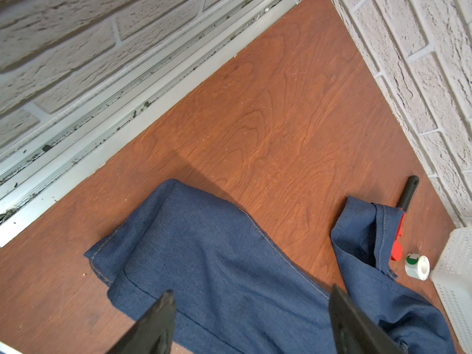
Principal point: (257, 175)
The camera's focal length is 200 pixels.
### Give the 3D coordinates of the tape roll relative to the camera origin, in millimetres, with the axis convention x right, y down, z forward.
391, 183, 474

